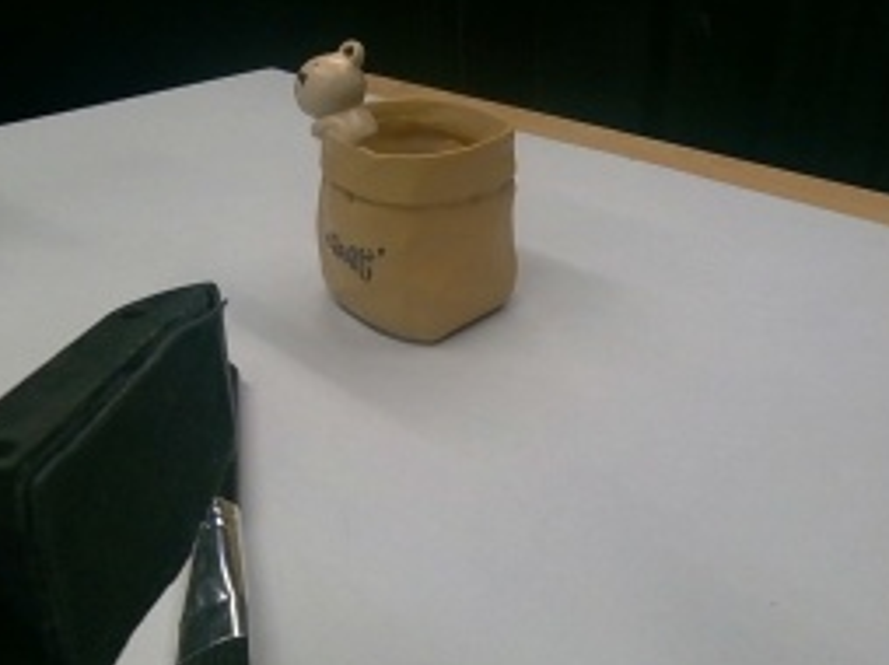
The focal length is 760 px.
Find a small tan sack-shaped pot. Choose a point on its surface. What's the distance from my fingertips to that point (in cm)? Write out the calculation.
Where the fingertips would meet: pixel (562, 306), depth ≈ 11.2 cm
Small tan sack-shaped pot: pixel (418, 183), depth ≈ 26.5 cm
Forward = object depth - fingertip depth = 26.5 - 11.2 = 15.3 cm
Right of the fingertips ≈ -3.8 cm
Down from the fingertips ≈ -3.4 cm
Total distance = √(forward² + right² + down²) = √(15.3² + (-3.8)² + (-3.4)²) = 16.1 cm
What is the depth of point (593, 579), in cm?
19.9
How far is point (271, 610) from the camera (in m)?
0.191
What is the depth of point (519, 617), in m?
0.189
